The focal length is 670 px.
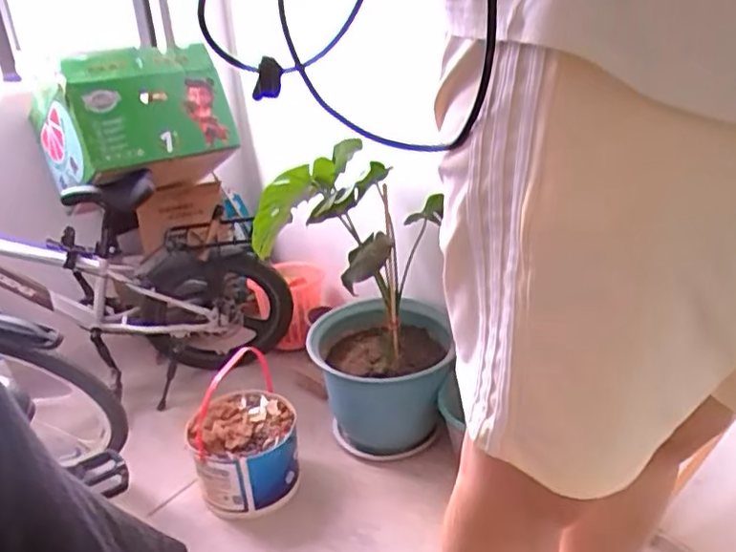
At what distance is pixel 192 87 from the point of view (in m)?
2.023

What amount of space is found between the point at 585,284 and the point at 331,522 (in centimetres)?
158.1

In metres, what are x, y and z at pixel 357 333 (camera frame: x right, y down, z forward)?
(-0.035, 0.184, 2.135)

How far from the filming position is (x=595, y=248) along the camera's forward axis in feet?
1.155

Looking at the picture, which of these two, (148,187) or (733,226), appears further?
(148,187)

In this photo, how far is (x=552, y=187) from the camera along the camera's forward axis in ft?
1.138

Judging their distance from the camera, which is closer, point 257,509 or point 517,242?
point 517,242

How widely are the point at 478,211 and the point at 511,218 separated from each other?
1.45 inches

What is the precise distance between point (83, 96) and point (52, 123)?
0.225 metres

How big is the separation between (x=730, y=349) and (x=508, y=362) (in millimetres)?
136

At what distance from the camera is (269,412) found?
1.899 meters

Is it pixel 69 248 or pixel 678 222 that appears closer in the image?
pixel 678 222

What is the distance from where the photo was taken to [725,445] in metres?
1.471

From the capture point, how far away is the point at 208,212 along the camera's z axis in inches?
92.76

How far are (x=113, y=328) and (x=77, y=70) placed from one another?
845mm

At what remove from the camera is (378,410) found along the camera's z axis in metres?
2.004

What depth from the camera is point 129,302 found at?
232.2cm

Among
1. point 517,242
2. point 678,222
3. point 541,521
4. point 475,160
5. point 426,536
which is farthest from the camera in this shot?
point 426,536

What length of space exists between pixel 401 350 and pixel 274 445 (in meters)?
0.479

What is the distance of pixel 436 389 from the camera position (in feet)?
6.242

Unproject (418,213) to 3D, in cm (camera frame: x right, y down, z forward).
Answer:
(13.6, -17.0, 182.6)

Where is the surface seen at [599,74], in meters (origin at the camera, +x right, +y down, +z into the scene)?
(0.103, -0.090, 0.299)

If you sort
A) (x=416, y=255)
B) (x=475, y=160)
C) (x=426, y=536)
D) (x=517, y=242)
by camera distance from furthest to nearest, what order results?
(x=416, y=255) → (x=426, y=536) → (x=475, y=160) → (x=517, y=242)
